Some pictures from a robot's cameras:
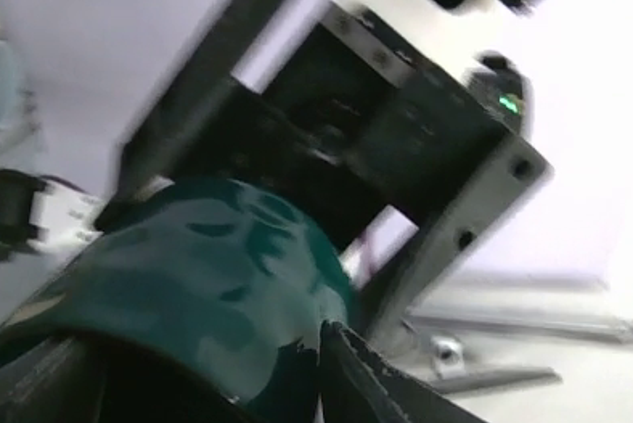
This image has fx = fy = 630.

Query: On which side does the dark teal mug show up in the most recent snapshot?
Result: left
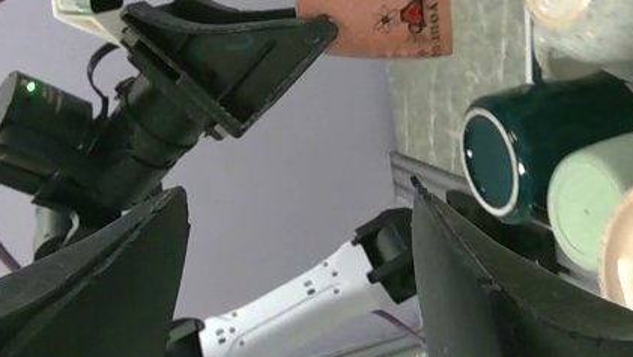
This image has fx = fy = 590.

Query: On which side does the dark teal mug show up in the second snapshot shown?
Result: right
